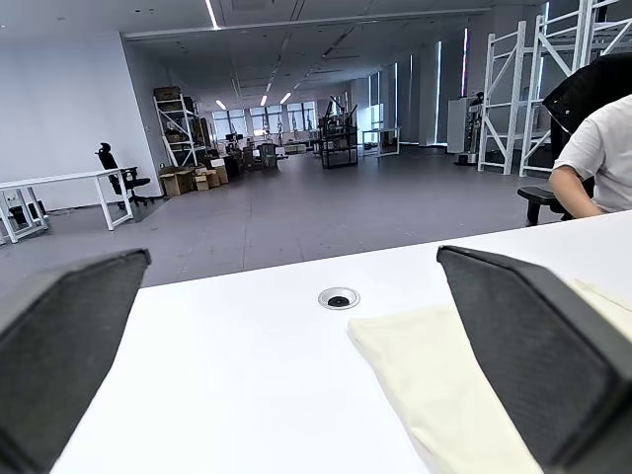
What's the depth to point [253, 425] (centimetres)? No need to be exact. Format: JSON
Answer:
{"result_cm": 27}
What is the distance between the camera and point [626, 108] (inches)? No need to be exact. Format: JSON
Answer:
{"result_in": 37}
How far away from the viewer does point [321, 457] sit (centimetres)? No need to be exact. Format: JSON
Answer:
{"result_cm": 24}
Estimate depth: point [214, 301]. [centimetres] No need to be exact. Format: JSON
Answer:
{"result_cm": 50}
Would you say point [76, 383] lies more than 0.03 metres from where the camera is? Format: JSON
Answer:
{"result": true}
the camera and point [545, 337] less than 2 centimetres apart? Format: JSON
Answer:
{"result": false}
